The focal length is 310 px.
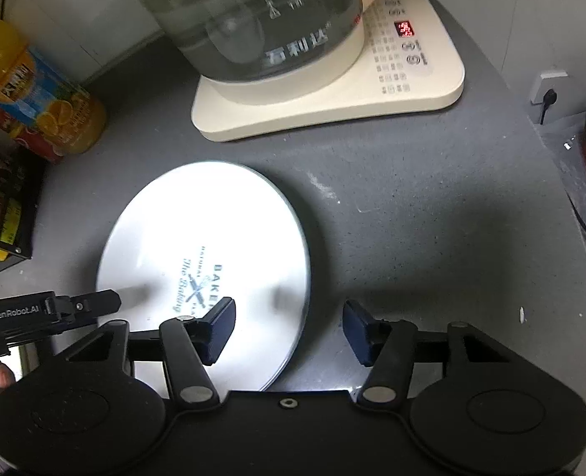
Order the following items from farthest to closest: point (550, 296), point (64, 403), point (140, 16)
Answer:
point (140, 16), point (550, 296), point (64, 403)

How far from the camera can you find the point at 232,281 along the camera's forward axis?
0.671 feet

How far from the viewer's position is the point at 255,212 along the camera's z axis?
196 millimetres

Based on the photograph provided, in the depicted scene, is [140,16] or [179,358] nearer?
[179,358]

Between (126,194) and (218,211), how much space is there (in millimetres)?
134

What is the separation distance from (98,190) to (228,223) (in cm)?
19.8

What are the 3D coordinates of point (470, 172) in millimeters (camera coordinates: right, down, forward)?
(120, -44, 183)

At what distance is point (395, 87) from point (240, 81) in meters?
0.108

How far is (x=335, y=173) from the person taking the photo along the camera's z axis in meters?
0.214

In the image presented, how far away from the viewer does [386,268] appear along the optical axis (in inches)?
7.29

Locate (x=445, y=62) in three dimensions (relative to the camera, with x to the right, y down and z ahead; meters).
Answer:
(0.113, -0.128, 0.182)

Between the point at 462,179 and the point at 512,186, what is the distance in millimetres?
38

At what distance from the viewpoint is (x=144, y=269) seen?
0.227 meters

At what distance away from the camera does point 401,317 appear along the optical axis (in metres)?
0.174

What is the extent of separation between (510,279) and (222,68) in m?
0.234

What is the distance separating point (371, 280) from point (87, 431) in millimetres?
170

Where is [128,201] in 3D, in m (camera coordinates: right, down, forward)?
(-0.162, -0.035, 0.274)

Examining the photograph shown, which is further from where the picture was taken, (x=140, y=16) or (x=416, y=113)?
(x=140, y=16)

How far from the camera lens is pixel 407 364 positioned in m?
0.069

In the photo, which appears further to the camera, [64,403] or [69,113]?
[69,113]

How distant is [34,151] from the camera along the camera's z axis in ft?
1.035

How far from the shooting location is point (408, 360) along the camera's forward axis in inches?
2.79

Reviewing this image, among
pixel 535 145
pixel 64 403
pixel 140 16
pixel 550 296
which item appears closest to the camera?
pixel 64 403
